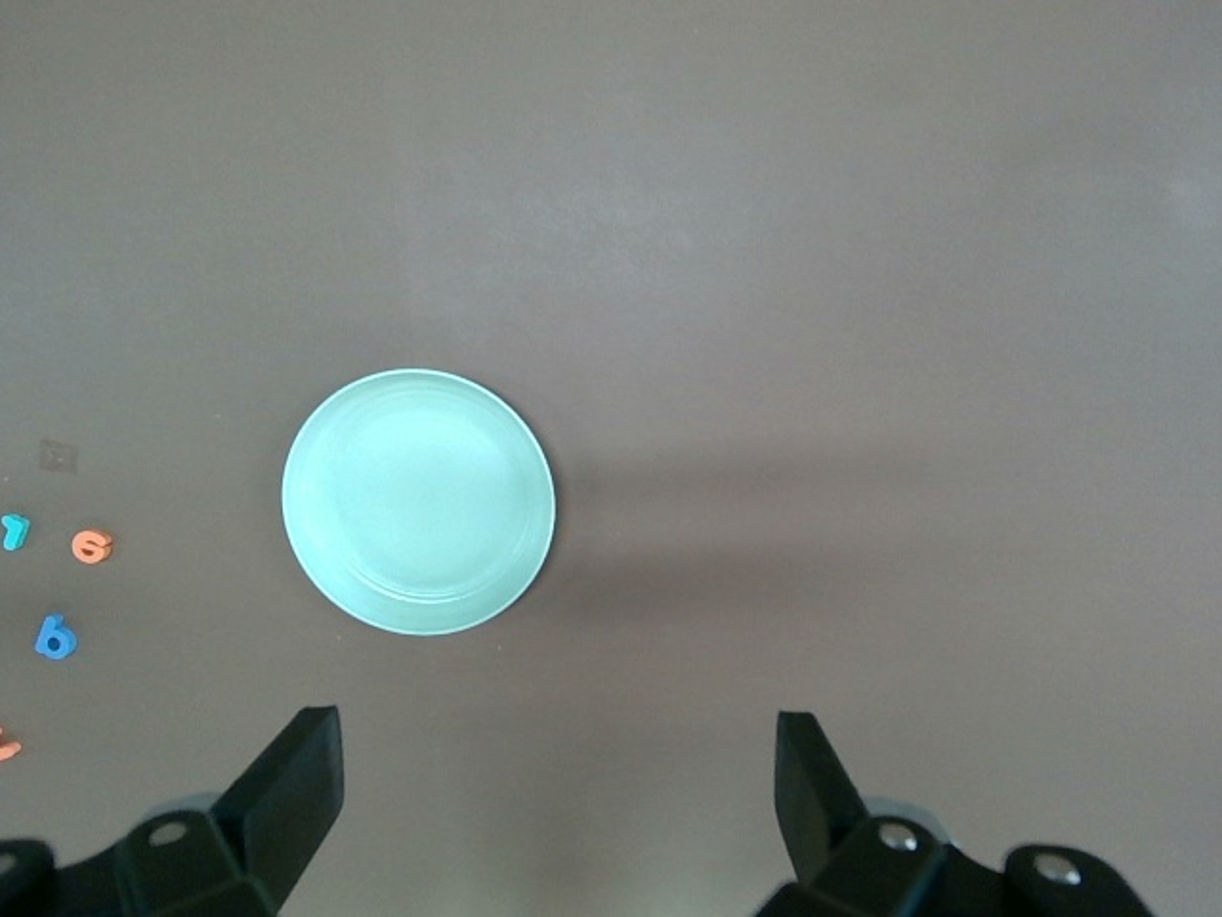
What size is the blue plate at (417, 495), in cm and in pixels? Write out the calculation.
True span ≈ 19.7 cm
Edge pixels: (321, 405), (514, 599)
Span in pixels = √((514 - 321)² + (599 - 405)²) = 274 px
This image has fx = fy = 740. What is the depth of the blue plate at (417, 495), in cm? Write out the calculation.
Distance = focal length × true span / span in pixels = 740 × 19.7 / 274 = 53.2 cm
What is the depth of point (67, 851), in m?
0.618
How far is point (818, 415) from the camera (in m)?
0.541
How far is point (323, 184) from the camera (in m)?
0.521
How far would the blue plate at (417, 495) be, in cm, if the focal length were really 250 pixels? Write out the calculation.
Distance = focal length × true span / span in pixels = 250 × 19.7 / 274 = 18.0 cm
